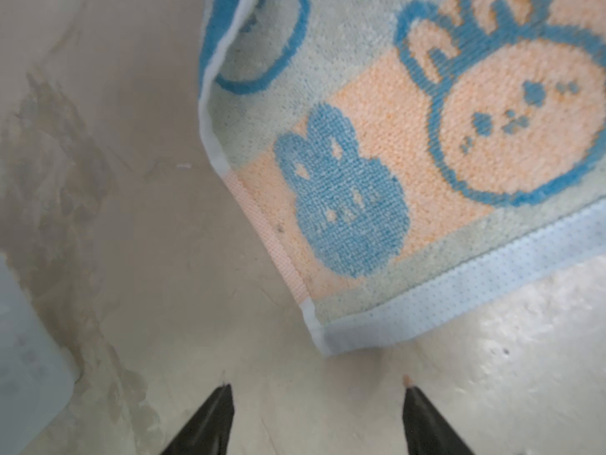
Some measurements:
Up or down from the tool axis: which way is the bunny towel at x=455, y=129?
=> up
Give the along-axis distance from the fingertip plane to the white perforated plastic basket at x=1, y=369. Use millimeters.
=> ~36 mm
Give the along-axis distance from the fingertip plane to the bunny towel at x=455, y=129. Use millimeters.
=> ~34 mm
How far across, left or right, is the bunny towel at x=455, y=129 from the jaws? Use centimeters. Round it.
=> 5 cm right
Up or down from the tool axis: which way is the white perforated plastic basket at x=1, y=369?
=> down
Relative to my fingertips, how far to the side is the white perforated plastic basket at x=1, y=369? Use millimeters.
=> 162 mm left
